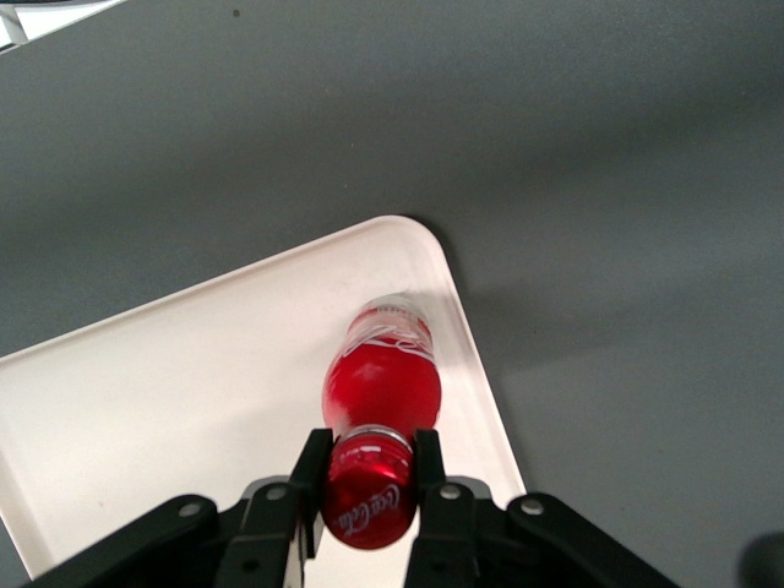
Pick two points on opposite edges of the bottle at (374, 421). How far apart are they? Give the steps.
Real span ≈ 4.2 cm
Edges: (325, 421), (435, 421)
Apparent span = 435 - 325 = 110 px
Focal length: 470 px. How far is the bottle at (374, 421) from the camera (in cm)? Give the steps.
Depth = focal length × real span / apparent span = 470 × 4.2 / 110 = 17.9 cm
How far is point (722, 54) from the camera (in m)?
0.28
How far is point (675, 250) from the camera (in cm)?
29.4
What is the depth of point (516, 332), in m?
0.31
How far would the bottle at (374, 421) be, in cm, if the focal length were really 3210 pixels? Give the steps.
Depth = focal length × real span / apparent span = 3210 × 4.2 / 110 = 122.6 cm
